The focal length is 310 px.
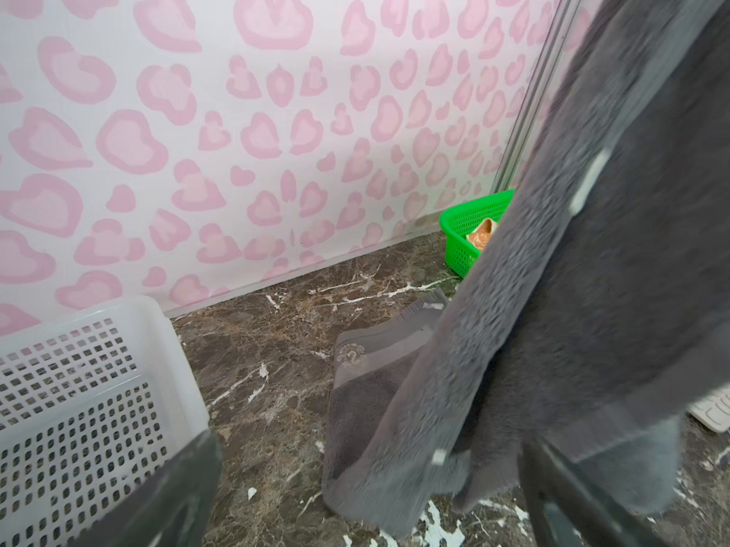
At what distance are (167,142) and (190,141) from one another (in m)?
0.03

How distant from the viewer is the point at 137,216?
0.42 meters

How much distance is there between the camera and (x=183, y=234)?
470mm

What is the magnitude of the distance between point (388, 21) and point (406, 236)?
1.293 feet

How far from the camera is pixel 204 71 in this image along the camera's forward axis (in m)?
0.38

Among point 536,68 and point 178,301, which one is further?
point 536,68

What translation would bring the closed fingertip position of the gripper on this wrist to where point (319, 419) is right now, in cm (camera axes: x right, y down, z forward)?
(-5.9, 12.6, 30.5)

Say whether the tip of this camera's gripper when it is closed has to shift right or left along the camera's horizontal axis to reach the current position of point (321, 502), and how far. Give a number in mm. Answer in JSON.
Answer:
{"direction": "left", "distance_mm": 46}

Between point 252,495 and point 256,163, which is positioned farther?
point 256,163

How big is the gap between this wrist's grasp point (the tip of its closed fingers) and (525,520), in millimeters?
368

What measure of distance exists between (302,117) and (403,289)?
327mm

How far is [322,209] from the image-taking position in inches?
23.00

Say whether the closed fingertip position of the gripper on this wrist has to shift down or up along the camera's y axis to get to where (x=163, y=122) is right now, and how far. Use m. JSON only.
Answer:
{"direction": "up", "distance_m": 0.227}

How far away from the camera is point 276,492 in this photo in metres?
0.34

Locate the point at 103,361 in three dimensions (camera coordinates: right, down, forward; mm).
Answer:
(-323, 102, 380)

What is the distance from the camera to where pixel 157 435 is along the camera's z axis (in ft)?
1.19

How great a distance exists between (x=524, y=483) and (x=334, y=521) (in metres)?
0.31

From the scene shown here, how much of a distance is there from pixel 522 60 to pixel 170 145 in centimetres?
69.2

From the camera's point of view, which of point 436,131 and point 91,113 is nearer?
point 91,113

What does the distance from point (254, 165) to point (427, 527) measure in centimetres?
49.4

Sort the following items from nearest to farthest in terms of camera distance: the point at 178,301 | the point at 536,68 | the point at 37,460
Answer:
1. the point at 37,460
2. the point at 178,301
3. the point at 536,68

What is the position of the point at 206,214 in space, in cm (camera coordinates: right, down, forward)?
(-24.3, -8.6, 47.2)

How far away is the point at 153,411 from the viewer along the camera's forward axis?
1.249 ft

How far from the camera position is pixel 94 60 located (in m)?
0.32

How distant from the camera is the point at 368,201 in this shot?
0.64 metres

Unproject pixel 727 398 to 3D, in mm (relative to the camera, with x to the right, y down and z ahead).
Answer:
(543, 175, 457)

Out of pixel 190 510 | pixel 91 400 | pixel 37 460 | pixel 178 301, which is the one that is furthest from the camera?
pixel 178 301
